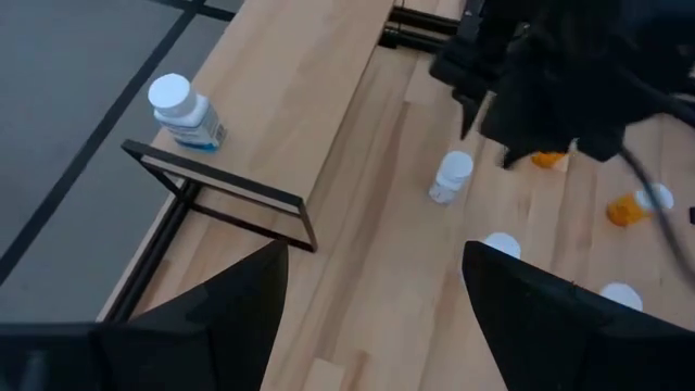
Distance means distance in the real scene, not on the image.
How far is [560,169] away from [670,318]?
24.2 centimetres

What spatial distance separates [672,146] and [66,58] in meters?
2.387

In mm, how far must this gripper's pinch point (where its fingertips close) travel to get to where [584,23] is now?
194

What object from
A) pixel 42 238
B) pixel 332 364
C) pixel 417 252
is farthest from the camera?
pixel 42 238

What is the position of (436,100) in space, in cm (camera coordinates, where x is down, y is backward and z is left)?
(-16.8, -60.0, -14.7)

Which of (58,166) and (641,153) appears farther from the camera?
(58,166)

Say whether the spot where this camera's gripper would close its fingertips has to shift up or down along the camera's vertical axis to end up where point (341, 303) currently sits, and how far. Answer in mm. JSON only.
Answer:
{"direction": "down", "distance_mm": 122}

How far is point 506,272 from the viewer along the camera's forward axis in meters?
0.083

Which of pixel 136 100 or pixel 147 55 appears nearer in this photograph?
pixel 136 100

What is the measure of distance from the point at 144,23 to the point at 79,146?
0.777 m

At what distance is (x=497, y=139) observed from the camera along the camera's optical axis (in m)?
0.287

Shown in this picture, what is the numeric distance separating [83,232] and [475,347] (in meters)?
1.570

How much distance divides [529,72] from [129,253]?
1534 mm

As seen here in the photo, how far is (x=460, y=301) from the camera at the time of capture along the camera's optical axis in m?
0.474

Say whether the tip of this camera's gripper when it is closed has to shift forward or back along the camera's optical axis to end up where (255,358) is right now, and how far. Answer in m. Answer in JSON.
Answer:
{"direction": "back", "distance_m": 0.030}

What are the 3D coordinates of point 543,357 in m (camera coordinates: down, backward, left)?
(0.033, -0.071, -0.040)

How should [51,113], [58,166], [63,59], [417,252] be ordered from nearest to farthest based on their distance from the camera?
[417,252], [58,166], [51,113], [63,59]

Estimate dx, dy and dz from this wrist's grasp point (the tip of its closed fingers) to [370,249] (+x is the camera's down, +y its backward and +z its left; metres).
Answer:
(0.053, -0.392, -0.020)

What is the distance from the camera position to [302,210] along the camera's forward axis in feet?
1.147

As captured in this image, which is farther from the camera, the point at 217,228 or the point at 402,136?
the point at 402,136

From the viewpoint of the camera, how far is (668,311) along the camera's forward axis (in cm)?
46.8

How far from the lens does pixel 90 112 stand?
5.379 ft

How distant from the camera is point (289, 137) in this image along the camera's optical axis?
0.399m

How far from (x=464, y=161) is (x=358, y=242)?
0.183 metres

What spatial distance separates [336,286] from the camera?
0.482 m

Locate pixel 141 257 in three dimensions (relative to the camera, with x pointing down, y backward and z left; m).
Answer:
(0.081, -0.477, 0.285)

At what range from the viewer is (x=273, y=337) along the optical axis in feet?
0.301
